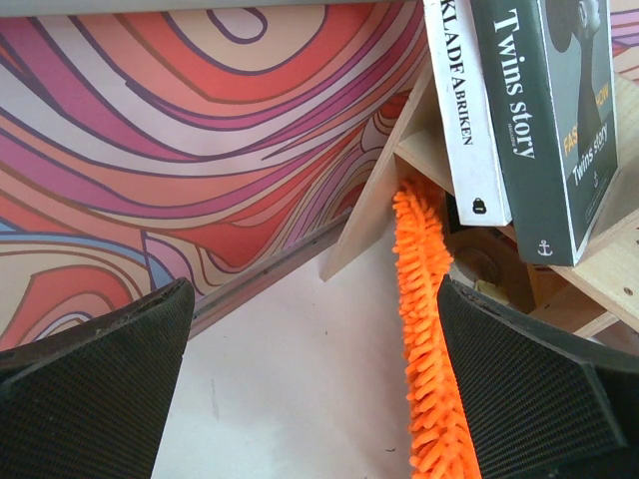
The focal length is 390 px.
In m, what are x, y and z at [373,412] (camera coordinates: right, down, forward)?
(0.065, 0.207, 0.466)

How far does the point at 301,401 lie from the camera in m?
0.450

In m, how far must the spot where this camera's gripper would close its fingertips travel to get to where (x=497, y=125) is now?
0.203

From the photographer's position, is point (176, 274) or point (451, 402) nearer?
point (451, 402)

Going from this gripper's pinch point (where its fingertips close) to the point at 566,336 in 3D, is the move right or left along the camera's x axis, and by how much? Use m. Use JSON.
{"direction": "right", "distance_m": 0.059}

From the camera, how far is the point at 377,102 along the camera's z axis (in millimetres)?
546

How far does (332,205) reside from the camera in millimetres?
688

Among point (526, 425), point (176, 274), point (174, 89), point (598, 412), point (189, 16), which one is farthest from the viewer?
point (176, 274)

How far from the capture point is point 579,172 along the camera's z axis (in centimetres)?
29.9

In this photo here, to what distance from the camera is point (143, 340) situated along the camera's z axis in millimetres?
106

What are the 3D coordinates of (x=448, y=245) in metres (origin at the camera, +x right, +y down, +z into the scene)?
(0.230, 0.013, 0.699)

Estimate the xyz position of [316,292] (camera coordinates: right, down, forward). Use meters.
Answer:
(-0.005, 0.076, 0.557)

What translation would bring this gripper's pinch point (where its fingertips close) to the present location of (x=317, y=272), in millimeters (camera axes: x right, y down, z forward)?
(-2, 32, 431)

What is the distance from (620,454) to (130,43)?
0.951 ft

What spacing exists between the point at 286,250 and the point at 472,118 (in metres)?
0.429

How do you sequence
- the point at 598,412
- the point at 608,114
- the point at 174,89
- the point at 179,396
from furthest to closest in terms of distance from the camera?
the point at 179,396
the point at 608,114
the point at 174,89
the point at 598,412

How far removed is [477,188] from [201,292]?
1.288 ft

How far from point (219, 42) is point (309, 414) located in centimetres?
38.3

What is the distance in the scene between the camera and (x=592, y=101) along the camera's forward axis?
12.48 inches

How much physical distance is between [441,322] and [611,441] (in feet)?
0.266

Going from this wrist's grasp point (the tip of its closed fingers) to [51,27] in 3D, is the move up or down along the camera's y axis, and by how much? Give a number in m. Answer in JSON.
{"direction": "up", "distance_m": 0.130}

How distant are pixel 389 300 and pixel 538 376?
51.1cm

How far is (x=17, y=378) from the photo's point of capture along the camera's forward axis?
6.2 centimetres

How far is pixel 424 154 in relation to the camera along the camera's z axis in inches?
15.29

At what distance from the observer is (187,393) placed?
1.380ft

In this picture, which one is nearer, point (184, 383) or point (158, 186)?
point (158, 186)

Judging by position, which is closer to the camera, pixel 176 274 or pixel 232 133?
pixel 232 133
